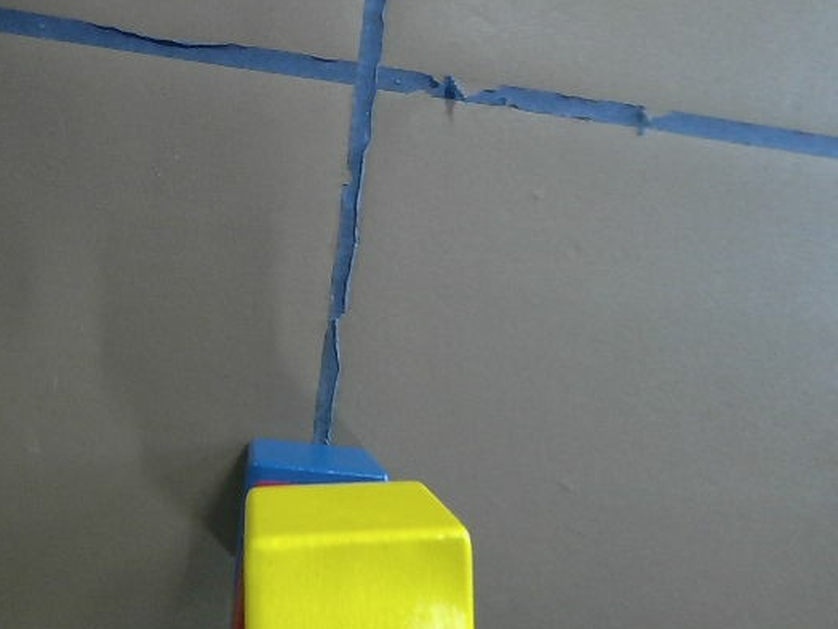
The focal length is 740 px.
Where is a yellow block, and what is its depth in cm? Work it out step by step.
Position in the image: (352, 565)
Opposite edges: (245, 565), (470, 565)
Apparent size = 470 - 245 = 225 px
Physical size ≈ 5.1 cm
Distance = focal length * physical size / apparent size = 740 * 5.1 / 225 = 16.8 cm
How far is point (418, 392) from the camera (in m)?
0.315
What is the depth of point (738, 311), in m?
0.334
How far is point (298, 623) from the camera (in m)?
0.160
